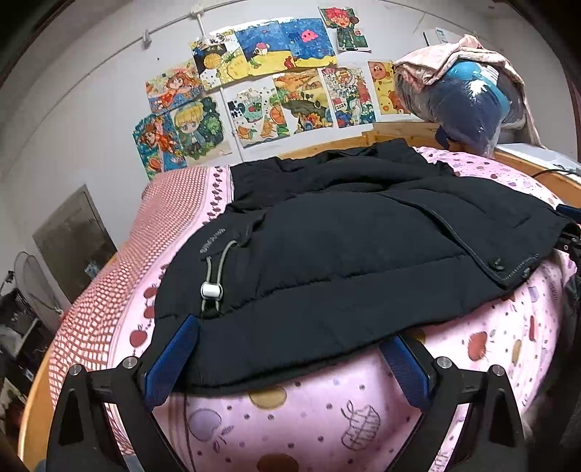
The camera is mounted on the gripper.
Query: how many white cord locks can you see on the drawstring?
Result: one
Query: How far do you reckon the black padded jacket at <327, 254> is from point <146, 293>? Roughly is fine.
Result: 180 millimeters
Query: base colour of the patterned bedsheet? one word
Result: pink
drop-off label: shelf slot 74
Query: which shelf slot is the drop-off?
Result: slot 74
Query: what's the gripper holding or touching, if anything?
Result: a black padded jacket
